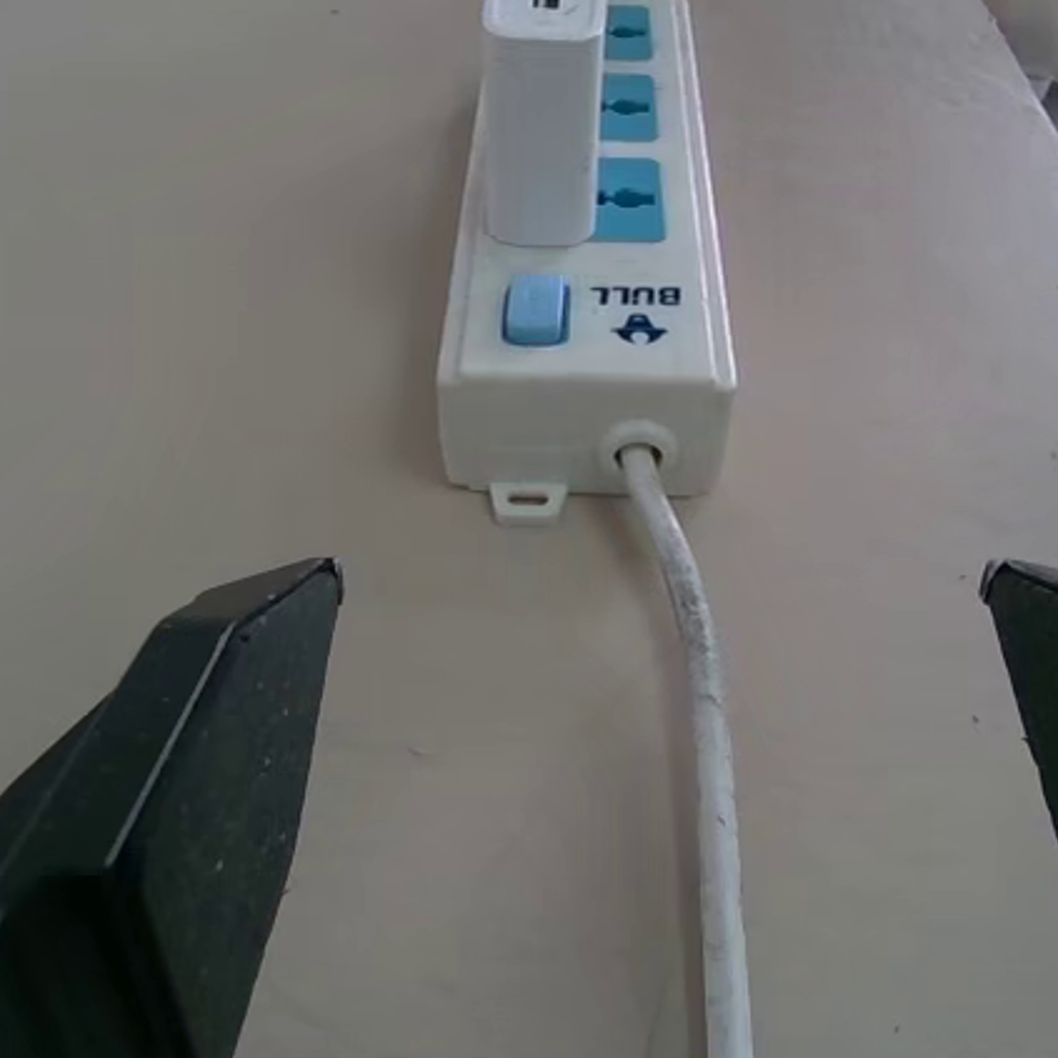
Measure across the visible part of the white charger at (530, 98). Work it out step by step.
Actual span ≈ 2.3 cm
Edge pixels: (480, 95), (600, 103)
Apparent span = √((600 − 480)² + (103 − 95)²) = 120 px
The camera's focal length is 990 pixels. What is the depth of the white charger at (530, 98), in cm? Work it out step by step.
Depth = focal length × actual span / apparent span = 990 × 2.3 / 120 = 19.0 cm
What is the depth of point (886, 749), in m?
0.180
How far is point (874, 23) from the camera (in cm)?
34.9
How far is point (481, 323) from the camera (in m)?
0.194
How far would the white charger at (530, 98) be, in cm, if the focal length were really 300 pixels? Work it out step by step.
Depth = focal length × actual span / apparent span = 300 × 2.3 / 120 = 5.8 cm
